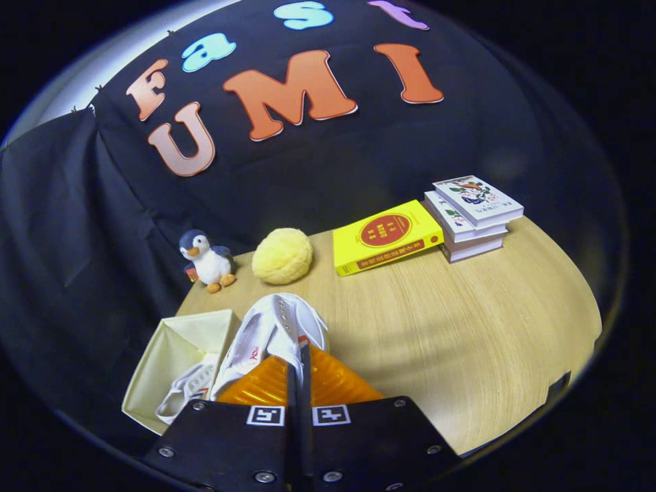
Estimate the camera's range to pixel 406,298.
About 42.3cm

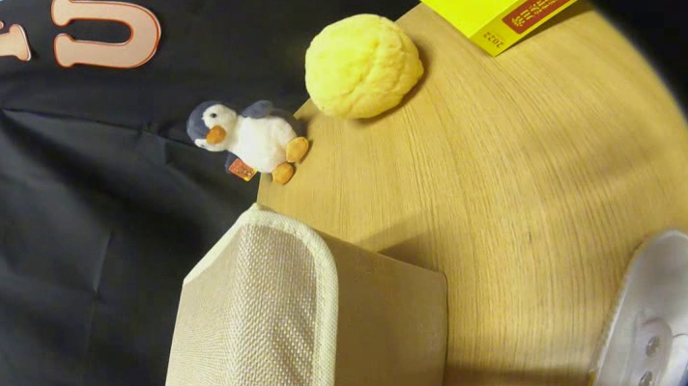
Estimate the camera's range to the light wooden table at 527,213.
About 21.5cm

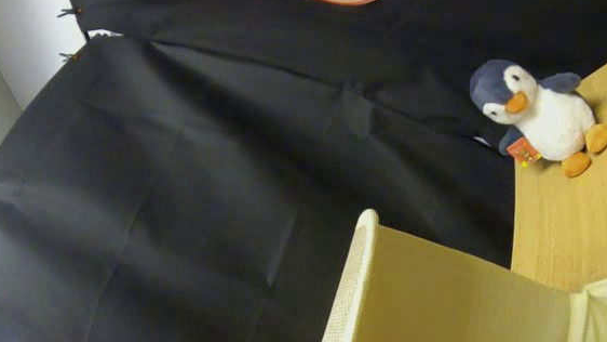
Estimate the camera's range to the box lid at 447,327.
About 14.8cm

